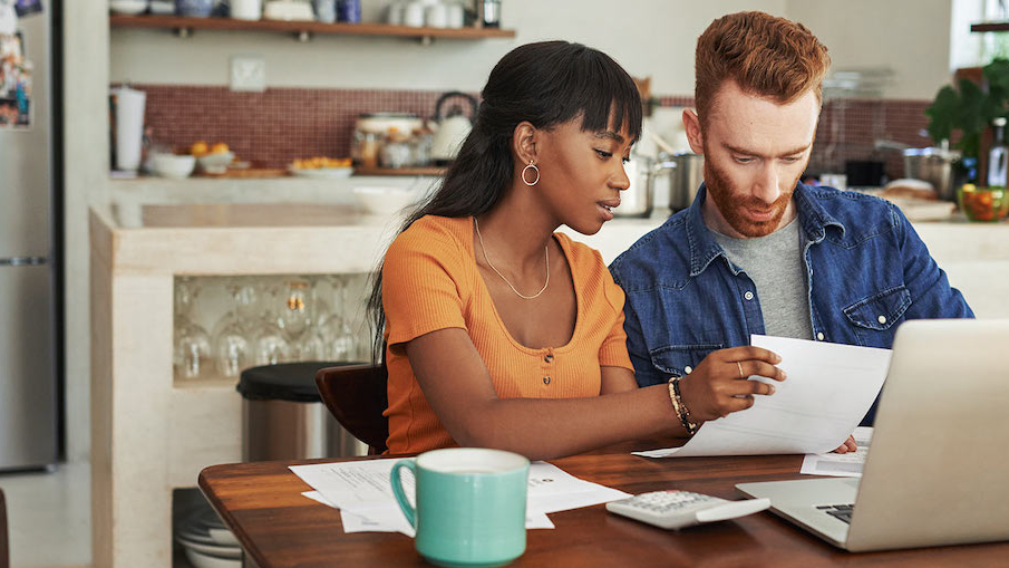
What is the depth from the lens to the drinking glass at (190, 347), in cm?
264.8
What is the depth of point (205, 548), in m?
2.74
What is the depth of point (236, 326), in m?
2.65
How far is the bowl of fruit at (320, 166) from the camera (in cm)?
470.7
